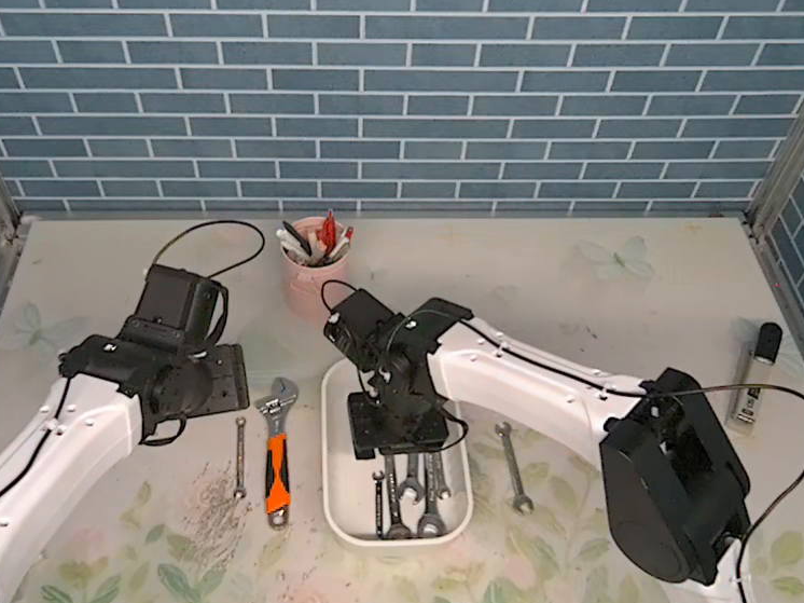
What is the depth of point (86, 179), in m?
1.216
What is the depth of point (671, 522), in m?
0.540
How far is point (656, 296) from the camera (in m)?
1.152
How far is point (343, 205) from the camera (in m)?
1.256
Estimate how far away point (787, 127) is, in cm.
115.1
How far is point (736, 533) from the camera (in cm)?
58.0
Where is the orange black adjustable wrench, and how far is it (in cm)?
(283, 394), 101.7 cm
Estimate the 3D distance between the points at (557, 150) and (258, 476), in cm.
63.7
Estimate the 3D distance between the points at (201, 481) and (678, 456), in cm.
56.6
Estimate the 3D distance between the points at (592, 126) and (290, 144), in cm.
43.6
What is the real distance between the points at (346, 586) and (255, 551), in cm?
11.0
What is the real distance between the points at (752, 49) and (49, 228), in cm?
104.1
